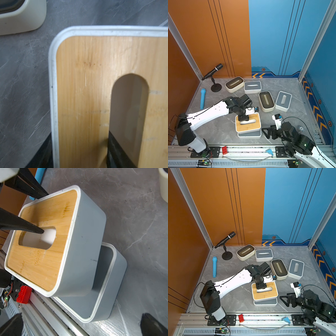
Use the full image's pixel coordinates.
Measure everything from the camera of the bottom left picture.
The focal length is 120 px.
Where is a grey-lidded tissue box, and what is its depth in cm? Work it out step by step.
Position in the image: (107, 280)
Endpoints: (74, 314), (124, 258)
Size in the image = √((124 − 74)² + (314 − 258)²) = 75 px
Real size ≈ 12.7 cm
Distance = focal length × real size ÷ size in the image = 120 × 12.7 ÷ 75 = 20.3 cm
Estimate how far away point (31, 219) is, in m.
0.213
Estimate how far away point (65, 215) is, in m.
0.147
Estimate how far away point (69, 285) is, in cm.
13.4
